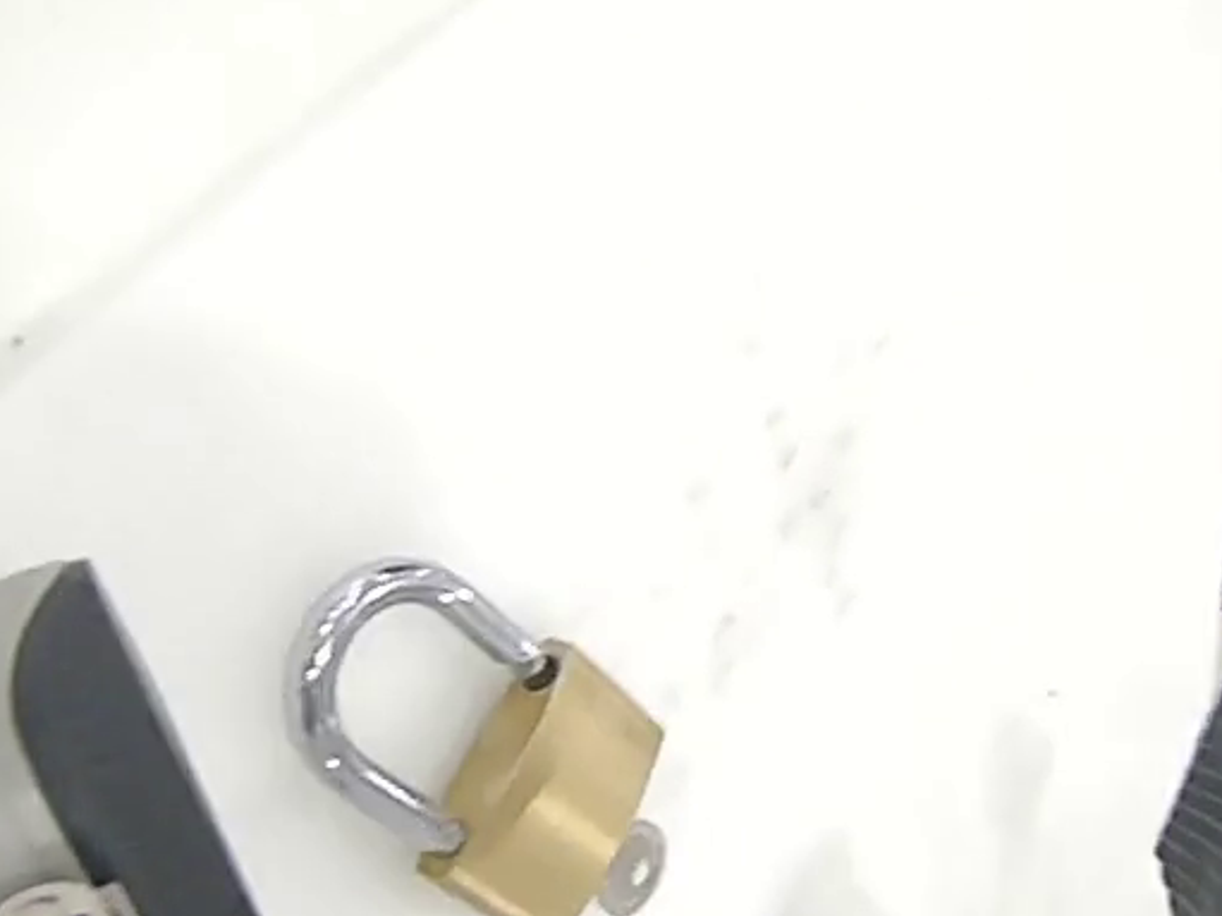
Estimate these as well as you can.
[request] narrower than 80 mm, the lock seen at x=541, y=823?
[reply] yes
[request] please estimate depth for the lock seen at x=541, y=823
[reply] 183 mm
